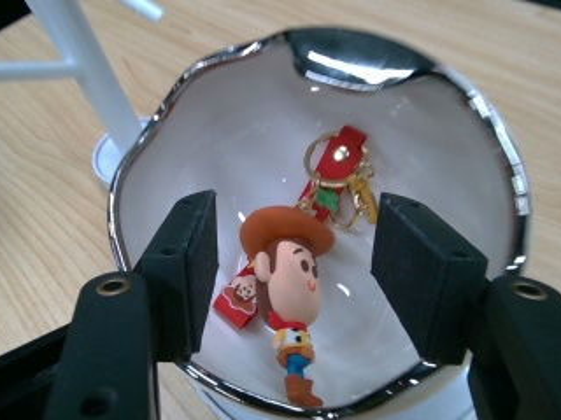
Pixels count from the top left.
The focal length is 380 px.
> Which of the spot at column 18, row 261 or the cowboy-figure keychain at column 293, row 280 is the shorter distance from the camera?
cowboy-figure keychain at column 293, row 280
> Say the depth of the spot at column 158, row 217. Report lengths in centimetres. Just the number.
14.6
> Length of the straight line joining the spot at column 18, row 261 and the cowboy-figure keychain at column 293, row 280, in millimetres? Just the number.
182
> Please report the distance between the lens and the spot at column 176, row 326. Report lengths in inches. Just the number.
3.0
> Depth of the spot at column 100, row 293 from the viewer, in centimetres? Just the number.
6.7
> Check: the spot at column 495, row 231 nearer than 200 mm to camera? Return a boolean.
True
